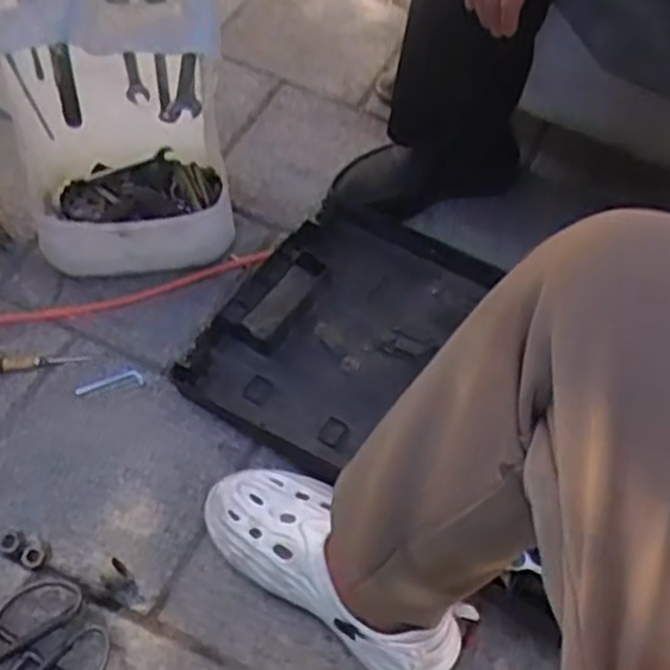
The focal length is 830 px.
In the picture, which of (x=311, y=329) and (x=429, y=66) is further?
(x=429, y=66)

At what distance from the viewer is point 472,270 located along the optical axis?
103.0 cm

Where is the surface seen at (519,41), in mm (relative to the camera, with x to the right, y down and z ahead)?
(226, -359, 1030)

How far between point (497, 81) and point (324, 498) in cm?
61.4

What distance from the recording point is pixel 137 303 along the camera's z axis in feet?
3.310

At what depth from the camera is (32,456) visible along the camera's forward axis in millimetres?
887

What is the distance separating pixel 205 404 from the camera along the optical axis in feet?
2.959

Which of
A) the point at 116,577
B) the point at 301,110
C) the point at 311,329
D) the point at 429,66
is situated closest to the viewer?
the point at 116,577

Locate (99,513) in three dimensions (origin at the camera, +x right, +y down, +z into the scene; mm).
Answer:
(-242, 183, 847)

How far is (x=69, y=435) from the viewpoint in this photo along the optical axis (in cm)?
90.1

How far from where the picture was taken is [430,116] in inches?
45.25

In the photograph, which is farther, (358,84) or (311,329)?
(358,84)

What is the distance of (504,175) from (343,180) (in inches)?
11.89

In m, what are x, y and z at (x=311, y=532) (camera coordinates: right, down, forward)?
(-0.021, 0.178, 0.737)

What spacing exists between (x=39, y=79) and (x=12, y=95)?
3.8cm

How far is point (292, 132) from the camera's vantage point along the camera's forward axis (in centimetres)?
125.2

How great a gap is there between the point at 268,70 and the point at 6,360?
0.666 metres

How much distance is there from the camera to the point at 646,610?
1.273 feet

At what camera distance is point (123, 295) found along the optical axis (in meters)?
1.030

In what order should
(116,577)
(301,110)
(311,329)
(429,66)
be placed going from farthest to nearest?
(301,110), (429,66), (311,329), (116,577)

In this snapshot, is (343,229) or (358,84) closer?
(343,229)

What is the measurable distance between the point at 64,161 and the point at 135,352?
1.008 ft

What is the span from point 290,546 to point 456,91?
0.658 m
